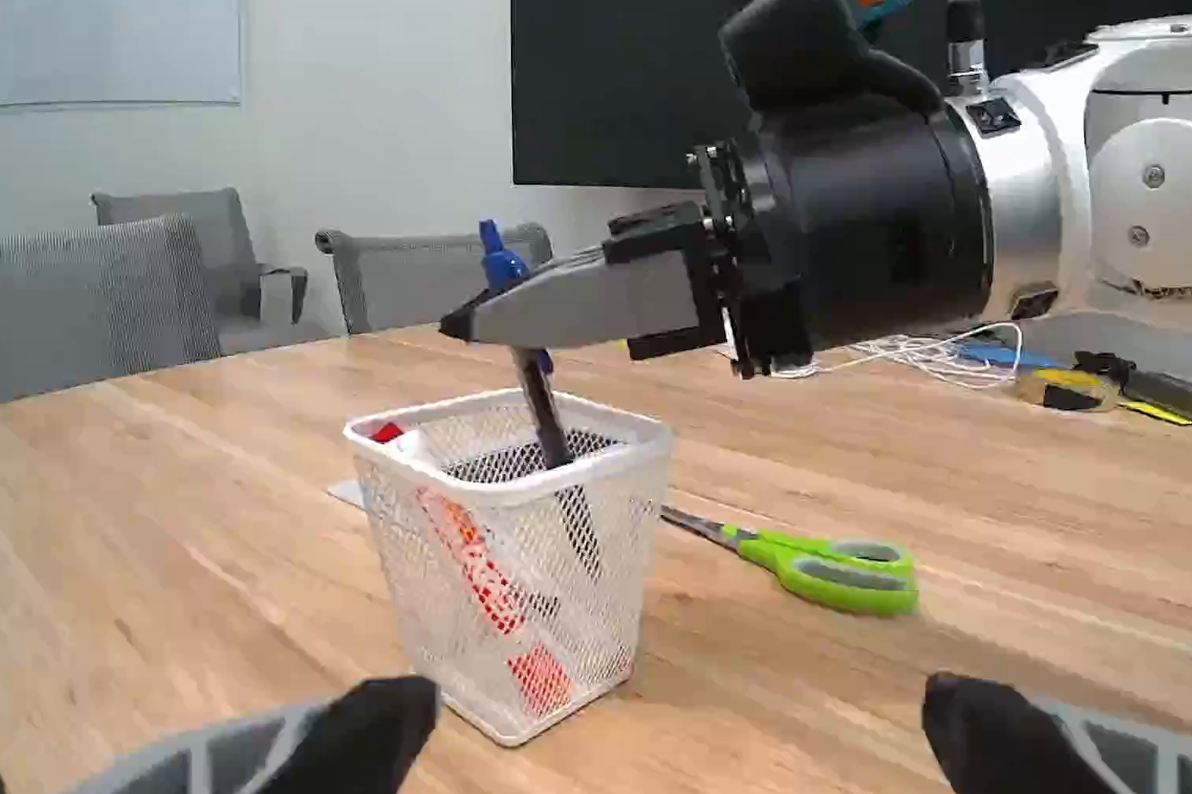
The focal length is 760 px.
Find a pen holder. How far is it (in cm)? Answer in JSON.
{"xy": [514, 563], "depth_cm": 24.3}
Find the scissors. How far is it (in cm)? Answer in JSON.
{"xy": [843, 573], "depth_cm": 40.0}
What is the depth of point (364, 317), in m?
1.085
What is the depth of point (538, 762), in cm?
27.3
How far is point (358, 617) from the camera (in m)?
0.357
